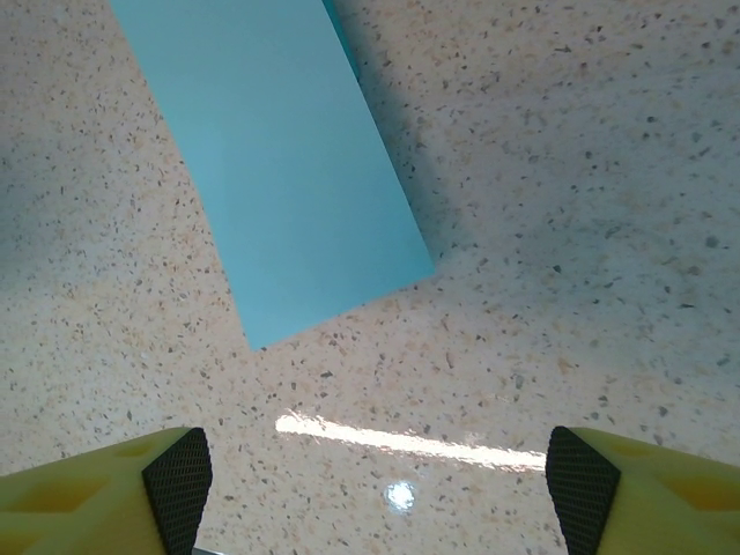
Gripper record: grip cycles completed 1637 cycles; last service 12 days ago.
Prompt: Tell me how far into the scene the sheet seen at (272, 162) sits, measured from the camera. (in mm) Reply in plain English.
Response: Depth: 186 mm.

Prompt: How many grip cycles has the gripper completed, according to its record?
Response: 1637 cycles

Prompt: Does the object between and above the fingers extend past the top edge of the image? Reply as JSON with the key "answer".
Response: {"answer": "yes"}

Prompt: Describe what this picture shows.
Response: A light blue, flat-looking object with straight edges lies on a pale speckled surface and runs out of the top of the picture. Two yellow gripper fingers with dark textured pads reach in from the bottom corners. Light reflects off the surface as a bright streak and a small spot.

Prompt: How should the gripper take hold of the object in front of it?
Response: Gently, by its two long edges

